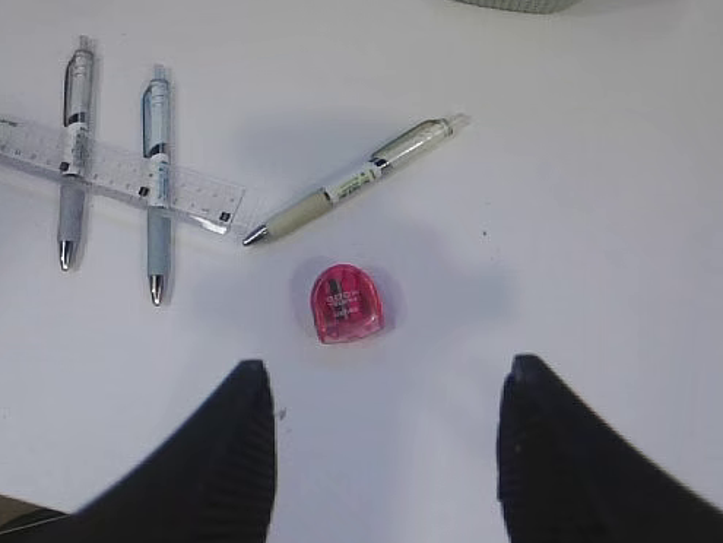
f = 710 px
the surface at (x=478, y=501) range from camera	37.0 cm
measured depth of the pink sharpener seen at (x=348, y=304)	38.1 cm
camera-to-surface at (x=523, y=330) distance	39.0 cm
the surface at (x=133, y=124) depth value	43.6 cm
